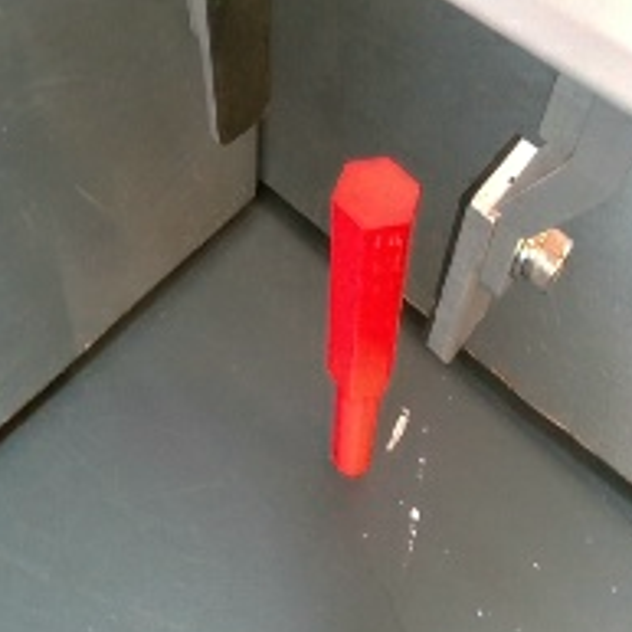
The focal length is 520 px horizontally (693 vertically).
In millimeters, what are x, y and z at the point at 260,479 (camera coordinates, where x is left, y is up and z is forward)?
(22, -48, 200)

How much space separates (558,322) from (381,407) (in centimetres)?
7.4

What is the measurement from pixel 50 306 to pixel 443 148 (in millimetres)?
177

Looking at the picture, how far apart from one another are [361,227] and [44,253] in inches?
5.99

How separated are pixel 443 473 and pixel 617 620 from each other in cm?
6.7

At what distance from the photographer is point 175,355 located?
0.229 m

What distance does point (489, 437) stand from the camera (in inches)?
8.29

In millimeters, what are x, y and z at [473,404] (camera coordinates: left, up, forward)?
(-66, -28, 218)

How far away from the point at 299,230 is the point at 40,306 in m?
0.126

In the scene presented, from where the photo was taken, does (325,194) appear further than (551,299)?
Yes

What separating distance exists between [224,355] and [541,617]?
0.144m

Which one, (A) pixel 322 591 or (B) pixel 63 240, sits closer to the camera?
(A) pixel 322 591

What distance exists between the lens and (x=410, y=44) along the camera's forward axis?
0.239m

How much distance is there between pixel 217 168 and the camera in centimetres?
25.8

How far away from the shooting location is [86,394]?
21.8 centimetres

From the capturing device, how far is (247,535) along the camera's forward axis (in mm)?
189

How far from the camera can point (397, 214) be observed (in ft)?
0.415

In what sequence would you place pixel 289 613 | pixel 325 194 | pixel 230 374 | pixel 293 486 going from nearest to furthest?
pixel 289 613 < pixel 293 486 < pixel 230 374 < pixel 325 194

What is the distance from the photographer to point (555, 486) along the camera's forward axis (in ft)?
0.657

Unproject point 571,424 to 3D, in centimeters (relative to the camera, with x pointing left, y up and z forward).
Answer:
(-9.8, -3.1, 20.0)

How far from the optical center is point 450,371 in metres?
0.226

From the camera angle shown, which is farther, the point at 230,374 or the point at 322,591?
the point at 230,374

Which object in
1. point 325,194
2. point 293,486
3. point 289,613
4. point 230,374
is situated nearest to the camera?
point 289,613
